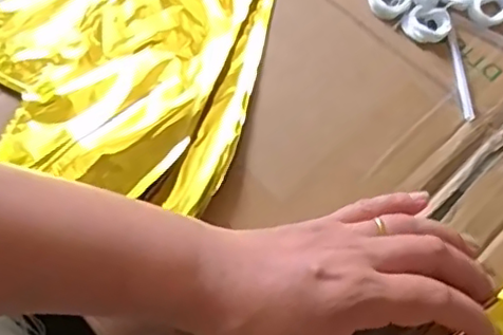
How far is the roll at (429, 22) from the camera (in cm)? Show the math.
Edge pixels: (400, 25), (452, 25)
Actual size ≈ 3.5 cm
Size in pixels = 452 − 400 = 52 px
Focal length ≈ 650 px
Depth = focal length × actual size ÷ size in pixels = 650 × 3.5 ÷ 52 = 43.8 cm
